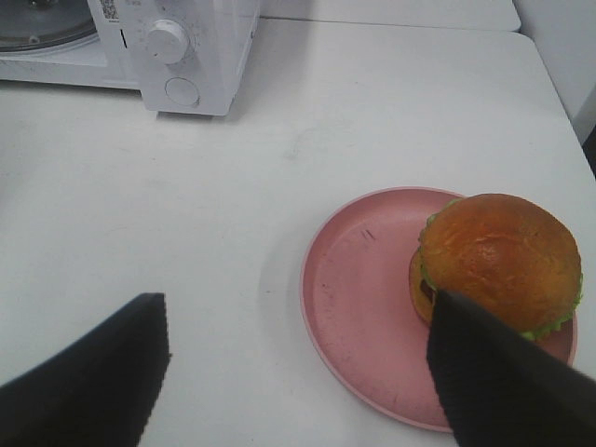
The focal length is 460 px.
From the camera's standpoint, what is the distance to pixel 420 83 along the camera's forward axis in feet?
1.98

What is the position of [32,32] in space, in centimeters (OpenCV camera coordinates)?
(-30.9, -20.1, 54.5)

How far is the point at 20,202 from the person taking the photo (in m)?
0.46

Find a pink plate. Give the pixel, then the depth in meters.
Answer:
(358,298), 0.391 meters

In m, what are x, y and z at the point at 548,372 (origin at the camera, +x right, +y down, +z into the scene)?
(0.043, 0.029, 0.080)

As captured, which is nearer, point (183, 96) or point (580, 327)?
point (580, 327)

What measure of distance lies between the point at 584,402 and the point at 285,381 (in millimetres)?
308

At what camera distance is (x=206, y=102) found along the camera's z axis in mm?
514

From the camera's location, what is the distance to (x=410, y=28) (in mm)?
690

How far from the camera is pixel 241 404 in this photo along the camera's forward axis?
344 mm

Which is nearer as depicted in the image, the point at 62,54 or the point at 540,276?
the point at 540,276

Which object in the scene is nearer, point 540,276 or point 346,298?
point 540,276

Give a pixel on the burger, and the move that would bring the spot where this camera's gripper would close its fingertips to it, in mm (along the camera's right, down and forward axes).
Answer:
(498,256), offset (116, -1, 149)

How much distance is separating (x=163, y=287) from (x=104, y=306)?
4.9 centimetres

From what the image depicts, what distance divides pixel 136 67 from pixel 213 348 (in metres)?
0.30

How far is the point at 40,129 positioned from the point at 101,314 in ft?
0.85

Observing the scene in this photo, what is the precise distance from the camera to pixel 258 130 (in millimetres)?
539

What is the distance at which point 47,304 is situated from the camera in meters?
0.39

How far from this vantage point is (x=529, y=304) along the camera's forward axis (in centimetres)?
26.1
